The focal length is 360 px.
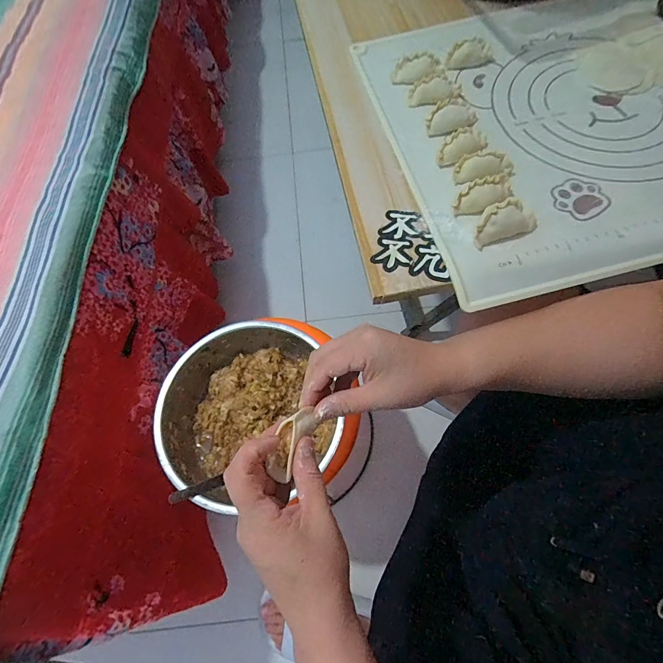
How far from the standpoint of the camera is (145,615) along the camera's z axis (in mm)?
423

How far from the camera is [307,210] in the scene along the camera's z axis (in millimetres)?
1038

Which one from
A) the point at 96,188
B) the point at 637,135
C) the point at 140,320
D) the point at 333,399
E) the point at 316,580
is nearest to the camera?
the point at 316,580

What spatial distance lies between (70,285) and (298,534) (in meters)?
0.409

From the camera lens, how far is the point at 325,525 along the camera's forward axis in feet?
0.787

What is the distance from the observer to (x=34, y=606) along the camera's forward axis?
1.134ft

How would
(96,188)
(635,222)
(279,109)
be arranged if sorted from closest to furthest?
(635,222)
(96,188)
(279,109)

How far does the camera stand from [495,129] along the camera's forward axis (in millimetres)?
381

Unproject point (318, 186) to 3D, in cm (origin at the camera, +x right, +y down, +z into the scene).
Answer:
(-3.7, -42.5, 104.3)

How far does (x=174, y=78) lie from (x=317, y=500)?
973 millimetres

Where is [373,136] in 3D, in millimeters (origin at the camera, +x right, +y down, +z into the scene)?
(47, -221, 405)

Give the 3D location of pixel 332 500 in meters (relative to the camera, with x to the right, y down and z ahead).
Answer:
(0.002, 0.331, 0.697)

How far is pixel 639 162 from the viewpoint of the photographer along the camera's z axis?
1.171ft

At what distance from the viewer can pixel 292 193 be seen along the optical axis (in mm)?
1089

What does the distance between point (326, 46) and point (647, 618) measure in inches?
26.68

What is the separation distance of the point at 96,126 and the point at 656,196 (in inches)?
27.94

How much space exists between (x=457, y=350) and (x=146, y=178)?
60.6 cm

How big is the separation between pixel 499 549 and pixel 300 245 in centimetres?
82.9

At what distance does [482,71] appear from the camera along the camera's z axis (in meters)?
0.431

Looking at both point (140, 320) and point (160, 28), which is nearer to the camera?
point (140, 320)

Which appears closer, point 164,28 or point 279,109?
point 164,28

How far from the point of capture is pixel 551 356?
28.7cm

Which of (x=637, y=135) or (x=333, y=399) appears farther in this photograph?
(x=637, y=135)
